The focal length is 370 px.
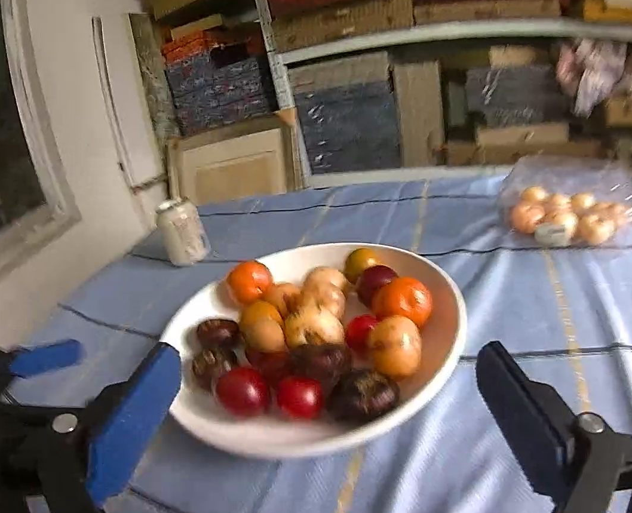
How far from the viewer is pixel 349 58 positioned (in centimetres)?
120.8

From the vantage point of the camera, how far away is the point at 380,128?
1300 millimetres

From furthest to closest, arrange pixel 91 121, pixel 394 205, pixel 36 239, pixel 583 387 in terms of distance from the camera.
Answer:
1. pixel 91 121
2. pixel 36 239
3. pixel 394 205
4. pixel 583 387

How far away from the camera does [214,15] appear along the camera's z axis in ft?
4.542

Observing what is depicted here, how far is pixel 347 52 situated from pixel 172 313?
1.189 meters

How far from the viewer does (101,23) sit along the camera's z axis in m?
1.148

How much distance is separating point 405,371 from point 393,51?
129.9cm

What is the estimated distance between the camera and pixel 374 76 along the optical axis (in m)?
1.212

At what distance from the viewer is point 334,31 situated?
44.36 inches

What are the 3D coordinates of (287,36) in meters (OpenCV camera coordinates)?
(-0.112, -0.819, 1.194)

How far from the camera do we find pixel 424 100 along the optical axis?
1202 millimetres

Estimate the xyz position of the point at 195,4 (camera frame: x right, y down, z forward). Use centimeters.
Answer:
(-55.8, -113.2, 131.0)

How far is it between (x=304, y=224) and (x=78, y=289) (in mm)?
381

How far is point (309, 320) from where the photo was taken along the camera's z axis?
0.267 meters

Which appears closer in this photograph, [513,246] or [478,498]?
[478,498]

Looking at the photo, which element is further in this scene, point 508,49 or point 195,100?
point 195,100

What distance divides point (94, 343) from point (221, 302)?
0.181 meters

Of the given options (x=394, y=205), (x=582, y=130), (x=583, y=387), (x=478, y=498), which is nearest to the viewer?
(x=478, y=498)

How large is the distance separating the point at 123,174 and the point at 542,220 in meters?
1.556

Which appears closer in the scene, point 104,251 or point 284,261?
point 284,261

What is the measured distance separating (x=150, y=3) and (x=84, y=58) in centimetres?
46.3

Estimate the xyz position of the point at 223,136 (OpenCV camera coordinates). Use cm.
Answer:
(-38.7, -49.6, 143.8)

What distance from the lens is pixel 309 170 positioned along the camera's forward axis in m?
1.476
